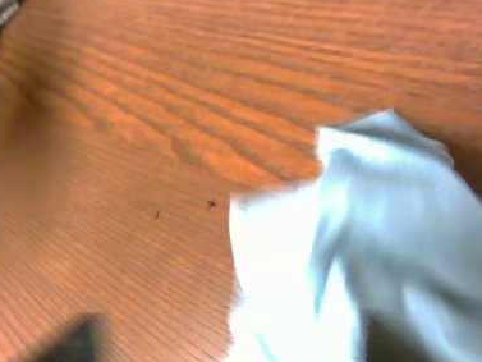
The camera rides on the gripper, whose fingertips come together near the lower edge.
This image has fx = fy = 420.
Operator: Looking at the image, how far left or right of the fingertips is the thin fabric seen at (x=371, y=246)?
Robot: right 2.5 inches
Operator: Camera-to-thin fabric seen at (x=371, y=246) range?
Robot: 7.3 inches
